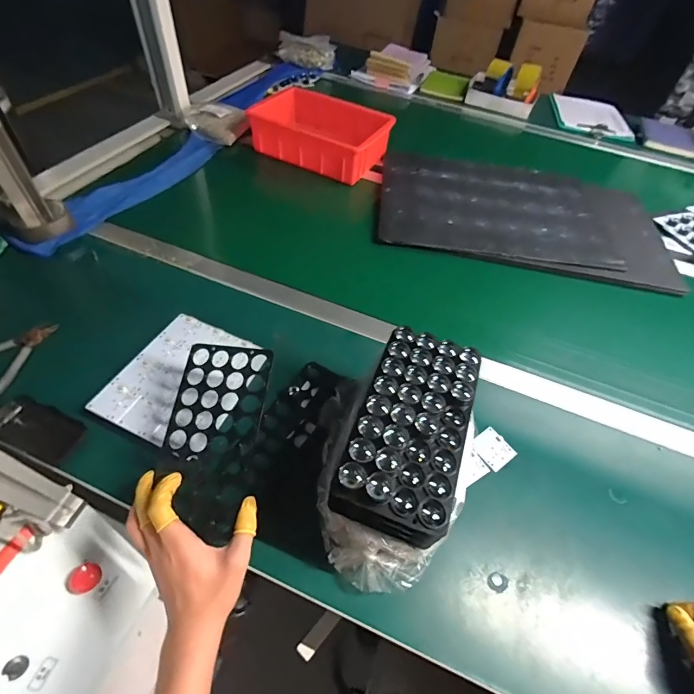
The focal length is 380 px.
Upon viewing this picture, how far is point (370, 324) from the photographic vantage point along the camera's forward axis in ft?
1.983

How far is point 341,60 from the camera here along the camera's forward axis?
1.248m

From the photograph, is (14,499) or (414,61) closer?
(14,499)

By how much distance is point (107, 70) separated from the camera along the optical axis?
1.940 meters

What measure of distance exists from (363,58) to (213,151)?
679 millimetres

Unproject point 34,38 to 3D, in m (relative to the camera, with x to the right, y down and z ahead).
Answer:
(-1.437, -1.413, 1.752)

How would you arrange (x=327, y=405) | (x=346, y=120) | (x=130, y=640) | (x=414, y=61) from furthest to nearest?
(x=414, y=61) → (x=346, y=120) → (x=130, y=640) → (x=327, y=405)

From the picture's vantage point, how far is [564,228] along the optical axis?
2.571ft

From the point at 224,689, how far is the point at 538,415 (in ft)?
2.866

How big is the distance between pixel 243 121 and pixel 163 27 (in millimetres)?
243

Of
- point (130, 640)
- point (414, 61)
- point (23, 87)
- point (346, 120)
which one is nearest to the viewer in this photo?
point (130, 640)

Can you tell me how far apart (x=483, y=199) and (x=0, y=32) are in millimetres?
2267

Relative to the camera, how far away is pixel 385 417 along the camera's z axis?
1.125 ft

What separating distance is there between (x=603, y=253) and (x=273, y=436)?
0.727 meters

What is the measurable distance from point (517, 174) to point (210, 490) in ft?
3.219

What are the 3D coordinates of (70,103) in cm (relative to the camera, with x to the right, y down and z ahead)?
(-140.9, -123.8, 193.9)

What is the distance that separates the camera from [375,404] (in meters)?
0.354

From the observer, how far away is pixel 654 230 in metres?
0.817

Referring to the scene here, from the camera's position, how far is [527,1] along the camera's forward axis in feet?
6.303

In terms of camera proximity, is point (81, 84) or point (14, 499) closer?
point (14, 499)

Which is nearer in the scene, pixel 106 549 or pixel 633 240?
pixel 106 549

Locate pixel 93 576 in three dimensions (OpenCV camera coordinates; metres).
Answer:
(-0.295, 0.268, 0.431)

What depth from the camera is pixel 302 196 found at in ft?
3.010
